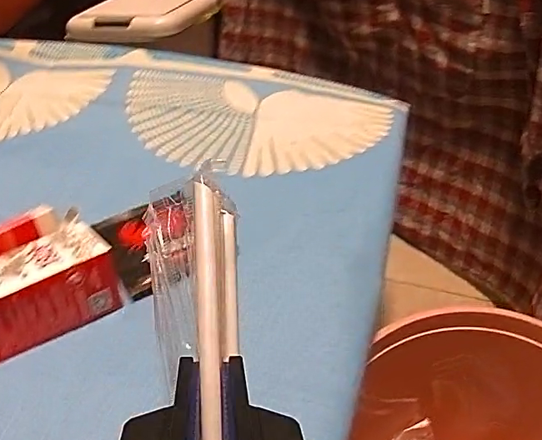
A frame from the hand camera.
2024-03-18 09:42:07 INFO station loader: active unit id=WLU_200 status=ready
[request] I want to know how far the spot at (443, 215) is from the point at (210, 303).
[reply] About 708mm
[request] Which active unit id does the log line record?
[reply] The active unit id is WLU_200.
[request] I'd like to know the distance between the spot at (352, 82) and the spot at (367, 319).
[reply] About 632mm
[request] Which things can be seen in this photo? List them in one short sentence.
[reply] There is a blue tablecloth with white fan-like shapes, a red and white box, a black item with a red design, clear plastic wrapping, a gripper, a pinkish-orange bin, plaid fabric and a pale object at the top.
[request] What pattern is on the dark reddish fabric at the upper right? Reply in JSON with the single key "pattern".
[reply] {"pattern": "plaid"}
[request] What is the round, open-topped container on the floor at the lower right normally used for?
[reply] Holding rubbish
